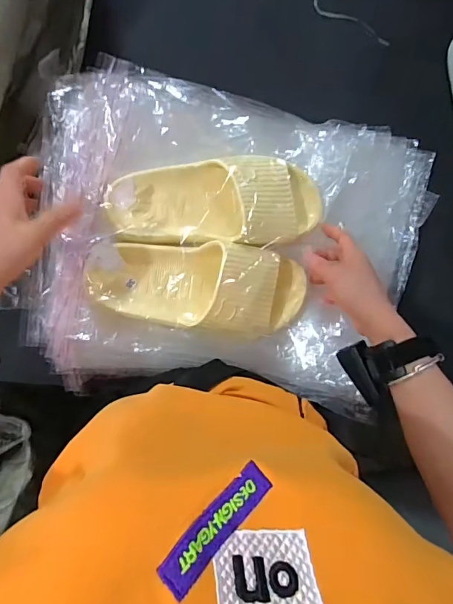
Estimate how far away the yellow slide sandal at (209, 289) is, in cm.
48.1
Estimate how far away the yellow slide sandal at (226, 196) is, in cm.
48.2
